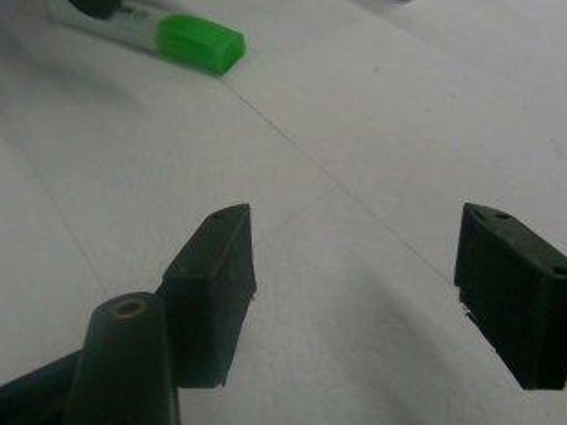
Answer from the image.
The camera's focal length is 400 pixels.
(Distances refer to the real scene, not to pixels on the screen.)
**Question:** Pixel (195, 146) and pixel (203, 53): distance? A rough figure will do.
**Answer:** 5 cm

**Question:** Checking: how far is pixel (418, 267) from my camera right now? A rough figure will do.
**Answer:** 14 cm

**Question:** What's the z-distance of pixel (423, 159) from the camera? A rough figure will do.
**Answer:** 17 cm

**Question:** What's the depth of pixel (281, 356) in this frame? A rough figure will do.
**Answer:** 13 cm

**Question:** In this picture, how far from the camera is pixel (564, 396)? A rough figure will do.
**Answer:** 11 cm

